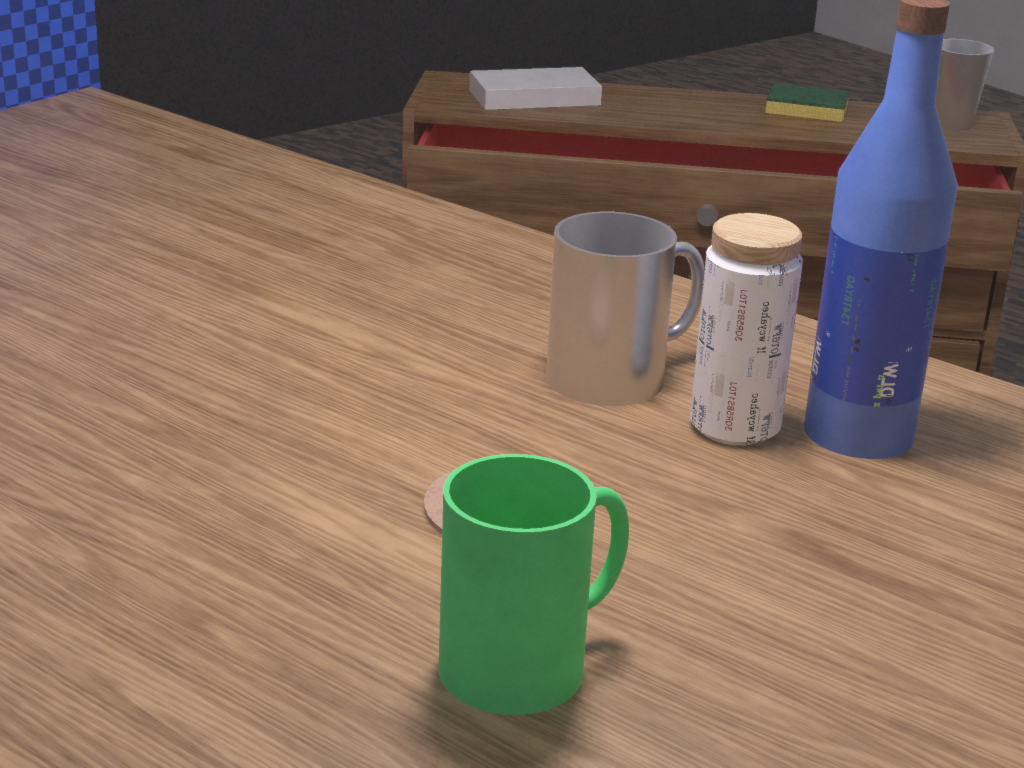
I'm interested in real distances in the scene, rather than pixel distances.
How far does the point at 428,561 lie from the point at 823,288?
0.331 metres

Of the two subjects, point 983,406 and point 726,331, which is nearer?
point 726,331

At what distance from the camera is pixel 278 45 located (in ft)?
12.797

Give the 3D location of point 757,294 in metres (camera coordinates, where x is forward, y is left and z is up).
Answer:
(1.086, -0.159, 0.058)

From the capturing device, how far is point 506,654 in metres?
0.855

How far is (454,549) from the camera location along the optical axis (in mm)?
846

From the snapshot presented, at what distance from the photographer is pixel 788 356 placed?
112.5cm

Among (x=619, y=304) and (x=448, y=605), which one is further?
(x=619, y=304)

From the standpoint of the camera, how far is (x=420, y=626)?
36.95 inches

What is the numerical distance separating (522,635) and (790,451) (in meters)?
0.352

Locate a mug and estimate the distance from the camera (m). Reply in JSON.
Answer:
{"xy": [521, 580], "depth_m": 0.834}

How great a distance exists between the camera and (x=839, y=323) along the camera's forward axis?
1.105 metres

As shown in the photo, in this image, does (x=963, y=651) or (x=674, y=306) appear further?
(x=674, y=306)

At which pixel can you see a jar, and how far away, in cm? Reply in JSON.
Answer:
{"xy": [746, 328], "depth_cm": 109.8}

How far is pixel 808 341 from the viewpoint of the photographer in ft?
4.261

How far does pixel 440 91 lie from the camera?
7.440 ft

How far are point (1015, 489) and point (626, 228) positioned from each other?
1.071 feet

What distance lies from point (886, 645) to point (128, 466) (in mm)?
487

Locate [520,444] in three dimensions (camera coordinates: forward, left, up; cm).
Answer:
(113.2, -0.6, -4.1)
